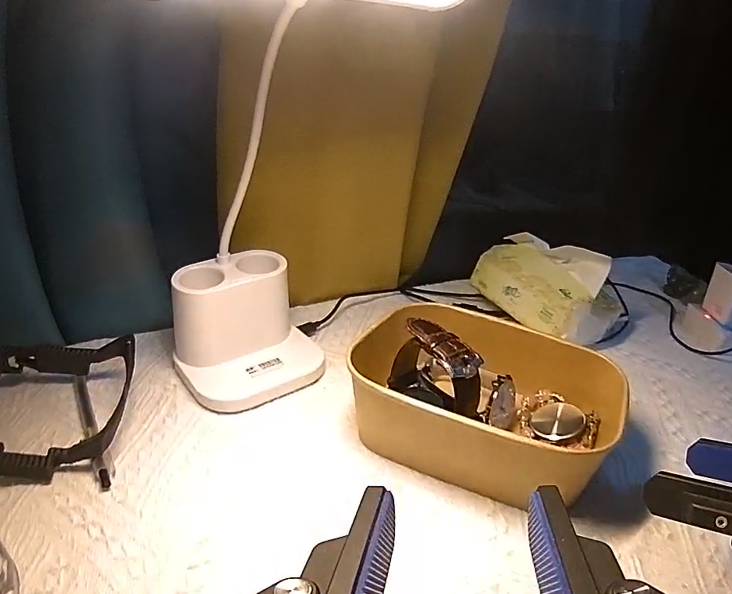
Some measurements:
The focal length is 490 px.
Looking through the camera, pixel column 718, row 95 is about 81.1 cm away.
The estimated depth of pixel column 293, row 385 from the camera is 33.5 cm.
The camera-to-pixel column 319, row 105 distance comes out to 36.1 cm.
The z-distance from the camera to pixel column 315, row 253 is 43.2 cm.
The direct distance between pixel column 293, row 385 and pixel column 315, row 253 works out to 13.9 cm.
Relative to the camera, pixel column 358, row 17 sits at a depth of 32.6 cm.
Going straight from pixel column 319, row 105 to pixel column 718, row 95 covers 95.7 cm.
